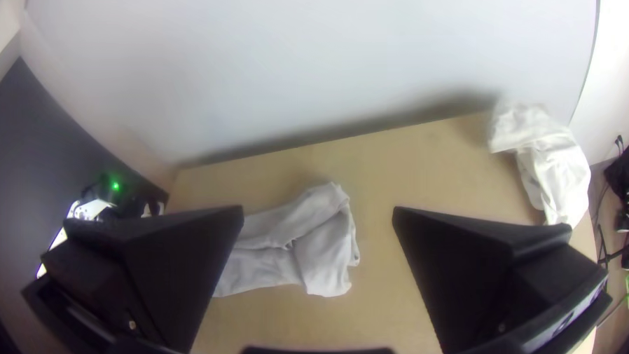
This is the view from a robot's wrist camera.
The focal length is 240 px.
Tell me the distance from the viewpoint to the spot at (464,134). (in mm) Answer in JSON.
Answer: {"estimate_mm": 426}
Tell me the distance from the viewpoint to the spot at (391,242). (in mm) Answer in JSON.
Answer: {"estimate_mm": 401}
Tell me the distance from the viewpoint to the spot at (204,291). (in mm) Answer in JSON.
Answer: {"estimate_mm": 75}
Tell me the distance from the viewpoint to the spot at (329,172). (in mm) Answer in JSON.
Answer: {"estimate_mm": 542}
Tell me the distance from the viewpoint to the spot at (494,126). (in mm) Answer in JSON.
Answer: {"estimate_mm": 340}
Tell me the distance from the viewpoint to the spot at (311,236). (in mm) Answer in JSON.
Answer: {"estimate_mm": 462}
